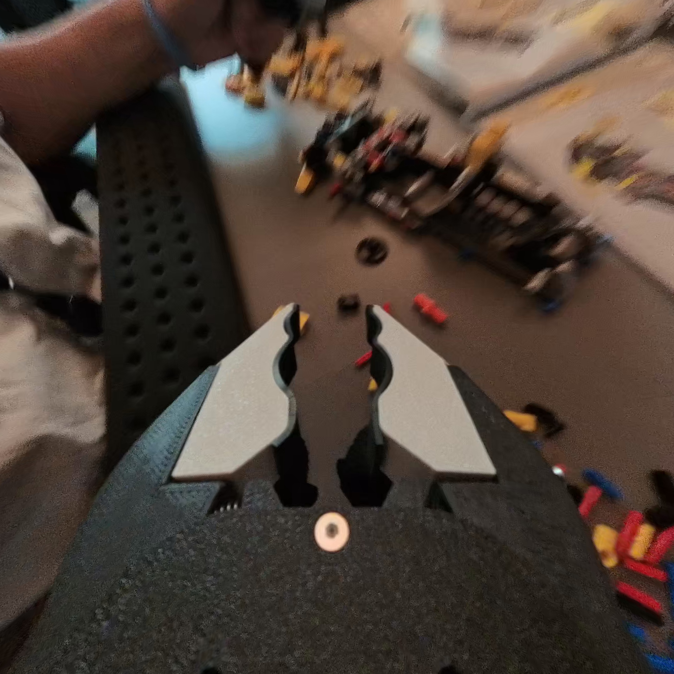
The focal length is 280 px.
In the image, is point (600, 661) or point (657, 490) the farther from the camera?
point (657, 490)

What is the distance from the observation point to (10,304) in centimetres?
18.1

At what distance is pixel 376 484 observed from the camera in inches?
6.24

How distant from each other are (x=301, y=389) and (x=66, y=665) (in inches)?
5.85

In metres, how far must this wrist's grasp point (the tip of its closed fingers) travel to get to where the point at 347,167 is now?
0.134

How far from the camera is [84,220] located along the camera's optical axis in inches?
15.16

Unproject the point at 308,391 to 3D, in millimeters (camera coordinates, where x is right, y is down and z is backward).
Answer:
(-19, 35, -184)

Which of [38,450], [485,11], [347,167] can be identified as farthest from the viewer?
[485,11]

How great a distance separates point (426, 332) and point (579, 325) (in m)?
0.093

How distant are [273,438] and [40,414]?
0.193m

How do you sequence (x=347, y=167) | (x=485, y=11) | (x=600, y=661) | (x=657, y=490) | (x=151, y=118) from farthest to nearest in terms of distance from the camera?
(x=485, y=11) → (x=151, y=118) → (x=347, y=167) → (x=657, y=490) → (x=600, y=661)

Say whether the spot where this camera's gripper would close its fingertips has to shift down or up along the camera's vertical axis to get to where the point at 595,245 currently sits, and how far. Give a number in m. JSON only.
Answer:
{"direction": "up", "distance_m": 0.041}

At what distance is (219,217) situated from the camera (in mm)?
248

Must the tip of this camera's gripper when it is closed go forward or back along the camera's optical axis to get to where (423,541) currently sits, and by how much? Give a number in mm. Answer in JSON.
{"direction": "back", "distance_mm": 104}

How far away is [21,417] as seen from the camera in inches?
6.34

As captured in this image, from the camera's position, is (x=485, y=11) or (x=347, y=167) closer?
(x=347, y=167)

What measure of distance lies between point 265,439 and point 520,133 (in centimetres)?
31.4

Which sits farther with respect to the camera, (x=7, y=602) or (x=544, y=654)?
(x=7, y=602)

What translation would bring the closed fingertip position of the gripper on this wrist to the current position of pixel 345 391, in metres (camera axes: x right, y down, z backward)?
(0.007, 0.050, -0.028)

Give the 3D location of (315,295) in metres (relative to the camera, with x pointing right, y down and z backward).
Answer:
(-0.016, -0.031, -0.210)

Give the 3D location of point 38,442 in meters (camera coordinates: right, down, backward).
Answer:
(-0.173, 0.061, -0.163)

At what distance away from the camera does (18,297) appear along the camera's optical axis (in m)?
0.186

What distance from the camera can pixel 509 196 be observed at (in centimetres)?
17.7

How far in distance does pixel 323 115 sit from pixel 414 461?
34.0 cm

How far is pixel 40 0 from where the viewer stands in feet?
2.841

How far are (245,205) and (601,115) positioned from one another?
312 mm

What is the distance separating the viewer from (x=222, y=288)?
0.202 m
